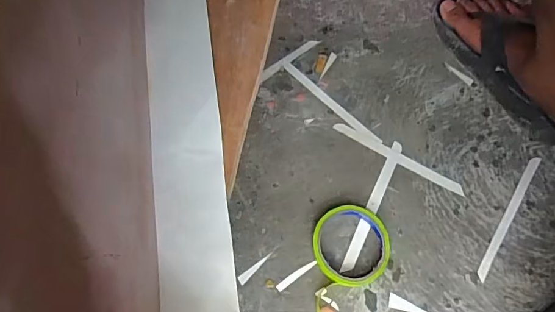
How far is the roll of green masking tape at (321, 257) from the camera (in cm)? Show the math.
Edge pixels: (352, 204), (352, 287)
True size ≈ 9.8 cm
Apparent size = 287 - 204 = 83 px
Focal length ≈ 390 px
Depth = focal length × true size / apparent size = 390 × 9.8 / 83 = 46.0 cm
